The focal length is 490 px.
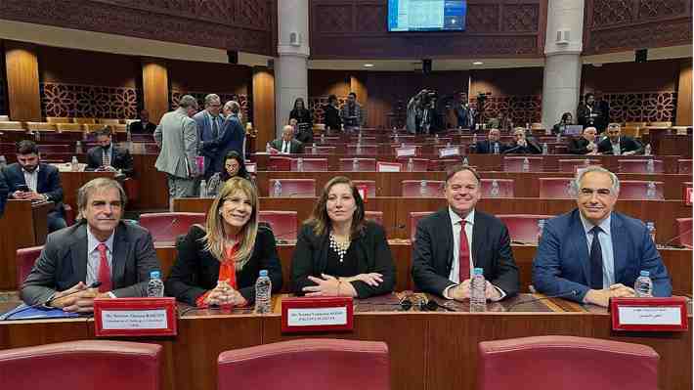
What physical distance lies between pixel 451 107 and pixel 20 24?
34.2 feet

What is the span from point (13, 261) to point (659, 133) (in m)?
10.5

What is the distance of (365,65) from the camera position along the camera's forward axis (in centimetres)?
1415

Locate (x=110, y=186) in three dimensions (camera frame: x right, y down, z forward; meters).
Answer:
(-1.04, -0.04, 2.15)

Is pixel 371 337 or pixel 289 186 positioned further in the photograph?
pixel 289 186

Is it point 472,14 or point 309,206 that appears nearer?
point 309,206

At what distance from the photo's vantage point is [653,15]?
34.4ft

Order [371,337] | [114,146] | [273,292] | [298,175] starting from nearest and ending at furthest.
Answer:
[371,337]
[273,292]
[298,175]
[114,146]

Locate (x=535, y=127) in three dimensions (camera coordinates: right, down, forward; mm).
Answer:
(4650, -1667, 12016)

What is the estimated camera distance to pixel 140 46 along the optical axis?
11.0m

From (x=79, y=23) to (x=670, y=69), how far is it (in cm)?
1452

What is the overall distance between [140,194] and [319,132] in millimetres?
4948

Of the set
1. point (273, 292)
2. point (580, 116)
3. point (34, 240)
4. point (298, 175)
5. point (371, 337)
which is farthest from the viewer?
point (580, 116)

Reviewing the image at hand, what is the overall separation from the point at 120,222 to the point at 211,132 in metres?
3.31

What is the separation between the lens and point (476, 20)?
40.6ft

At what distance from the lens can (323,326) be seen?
1.67 meters

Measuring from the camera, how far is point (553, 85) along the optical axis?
11742mm

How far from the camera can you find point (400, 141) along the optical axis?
31.7ft

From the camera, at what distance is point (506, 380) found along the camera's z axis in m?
1.24

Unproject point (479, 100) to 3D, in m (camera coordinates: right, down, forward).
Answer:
(3.81, -2.73, 13.99)

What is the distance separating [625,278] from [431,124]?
907 centimetres

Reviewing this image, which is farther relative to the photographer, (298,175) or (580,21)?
(580,21)

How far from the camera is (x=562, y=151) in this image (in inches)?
311
